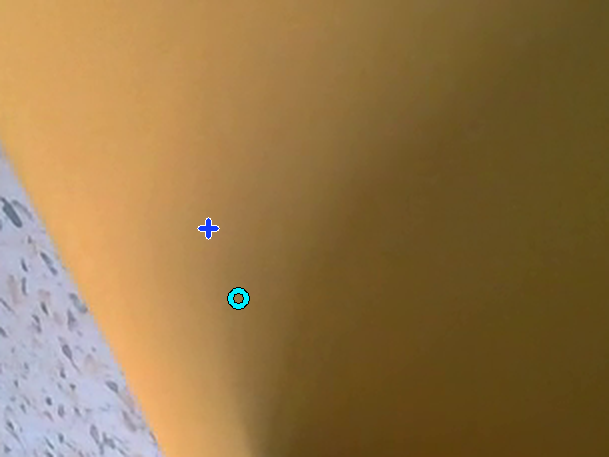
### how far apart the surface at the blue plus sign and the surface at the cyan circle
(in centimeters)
0.8cm.

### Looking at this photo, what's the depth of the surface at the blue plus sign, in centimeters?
7.8cm.

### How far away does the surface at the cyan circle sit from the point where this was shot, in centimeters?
7.9cm.

